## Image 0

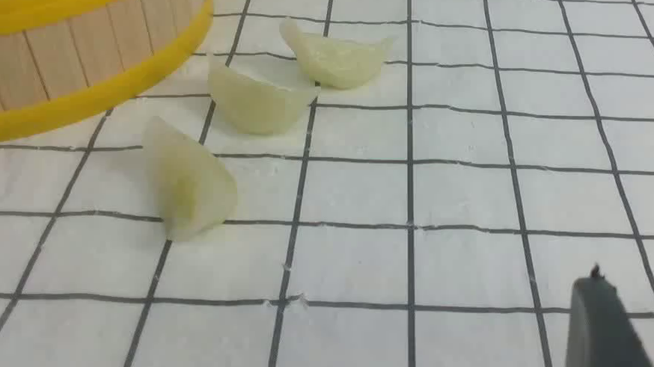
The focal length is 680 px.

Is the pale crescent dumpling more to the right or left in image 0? left
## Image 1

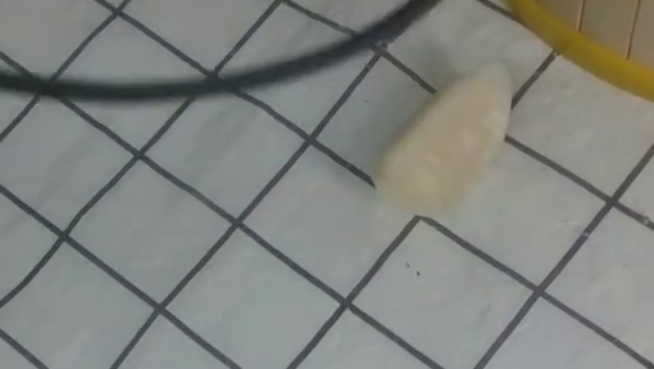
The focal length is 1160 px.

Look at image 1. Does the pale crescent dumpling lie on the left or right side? right
